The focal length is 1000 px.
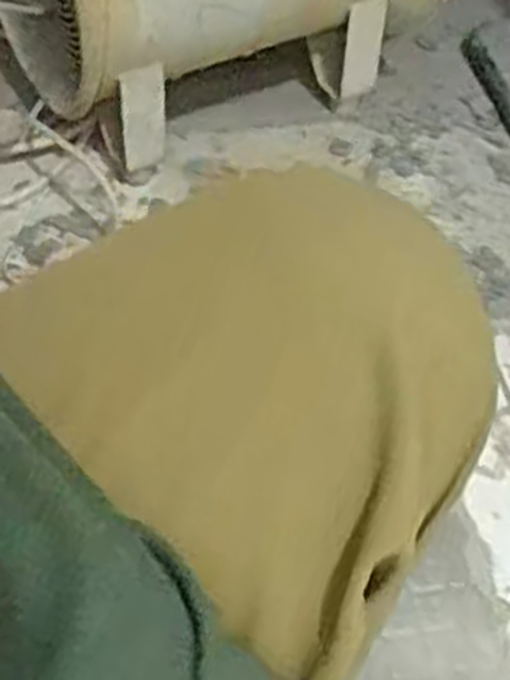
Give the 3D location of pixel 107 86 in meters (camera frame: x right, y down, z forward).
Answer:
(-0.132, -0.227, 0.872)

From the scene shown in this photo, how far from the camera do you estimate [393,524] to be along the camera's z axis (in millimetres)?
316

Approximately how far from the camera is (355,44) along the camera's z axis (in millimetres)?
991

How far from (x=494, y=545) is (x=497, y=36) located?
0.673 metres

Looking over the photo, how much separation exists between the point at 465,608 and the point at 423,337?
44.7cm

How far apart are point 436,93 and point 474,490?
508 mm

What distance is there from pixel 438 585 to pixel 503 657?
0.199 ft

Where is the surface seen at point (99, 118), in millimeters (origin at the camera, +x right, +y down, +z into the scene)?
(-147, -210, 925)

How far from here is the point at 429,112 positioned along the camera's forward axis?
1.102 m

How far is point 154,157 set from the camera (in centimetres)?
95.3

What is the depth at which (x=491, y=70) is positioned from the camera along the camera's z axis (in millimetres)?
1078

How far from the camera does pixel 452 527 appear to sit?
75.2 centimetres

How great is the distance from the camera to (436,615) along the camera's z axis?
712mm

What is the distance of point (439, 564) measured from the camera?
0.738 meters

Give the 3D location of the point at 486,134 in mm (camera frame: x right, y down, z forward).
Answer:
(249, -222, 1072)

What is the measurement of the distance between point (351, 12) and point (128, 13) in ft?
0.829

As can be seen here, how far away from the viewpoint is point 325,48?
3.344 feet
